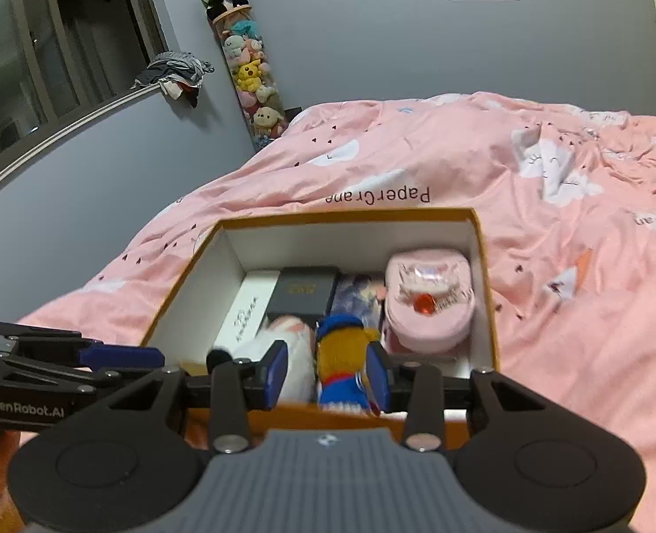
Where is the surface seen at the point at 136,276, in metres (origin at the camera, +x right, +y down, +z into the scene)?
(-0.312, 0.016, 0.473)

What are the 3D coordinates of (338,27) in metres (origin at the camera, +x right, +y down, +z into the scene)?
(0.060, -1.435, 1.594)

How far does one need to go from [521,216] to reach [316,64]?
1903 millimetres

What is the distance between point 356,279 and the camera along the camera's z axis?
390 mm

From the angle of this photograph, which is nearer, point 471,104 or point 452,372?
point 452,372

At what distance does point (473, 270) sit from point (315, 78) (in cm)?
201.0

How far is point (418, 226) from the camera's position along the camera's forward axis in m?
0.33

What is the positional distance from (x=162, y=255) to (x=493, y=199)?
1.681 ft

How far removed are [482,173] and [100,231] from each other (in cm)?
147.2

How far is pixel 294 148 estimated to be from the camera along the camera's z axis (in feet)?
2.46

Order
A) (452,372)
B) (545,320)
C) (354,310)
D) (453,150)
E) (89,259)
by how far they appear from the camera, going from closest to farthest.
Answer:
(545,320) → (452,372) → (354,310) → (453,150) → (89,259)

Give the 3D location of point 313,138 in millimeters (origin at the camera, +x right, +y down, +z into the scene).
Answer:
(-37, -319, 776)

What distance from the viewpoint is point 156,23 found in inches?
59.52

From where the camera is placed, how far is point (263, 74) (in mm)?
1906

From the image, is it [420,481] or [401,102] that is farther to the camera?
[401,102]

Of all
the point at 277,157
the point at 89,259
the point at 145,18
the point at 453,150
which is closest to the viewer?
the point at 453,150

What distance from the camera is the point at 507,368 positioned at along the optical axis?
0.785 ft

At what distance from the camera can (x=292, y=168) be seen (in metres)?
0.62

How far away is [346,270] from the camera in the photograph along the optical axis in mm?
399

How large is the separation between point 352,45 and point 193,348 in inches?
76.42

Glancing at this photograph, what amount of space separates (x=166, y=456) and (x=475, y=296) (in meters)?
0.29

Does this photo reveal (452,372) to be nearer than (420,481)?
No

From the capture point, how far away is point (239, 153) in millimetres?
2130
